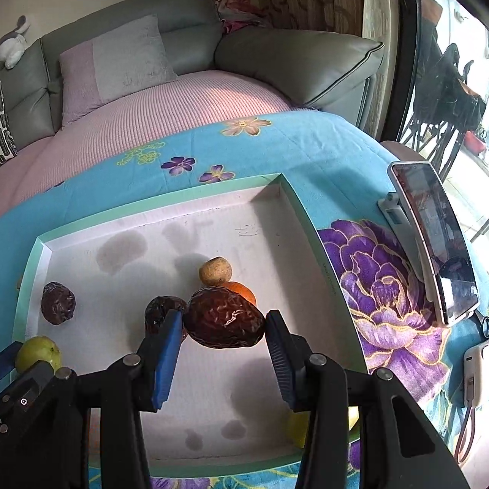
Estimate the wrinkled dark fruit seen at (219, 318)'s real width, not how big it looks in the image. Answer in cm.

4.1 centimeters wide.

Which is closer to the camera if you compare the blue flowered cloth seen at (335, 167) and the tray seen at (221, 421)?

The tray is nearer the lens.

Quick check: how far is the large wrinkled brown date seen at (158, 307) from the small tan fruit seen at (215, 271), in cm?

It comes to 5.0 centimeters.

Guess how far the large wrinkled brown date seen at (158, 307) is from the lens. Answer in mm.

Roughly 152 millimeters.

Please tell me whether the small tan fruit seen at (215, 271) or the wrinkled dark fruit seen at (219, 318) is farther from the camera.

The small tan fruit is more distant.

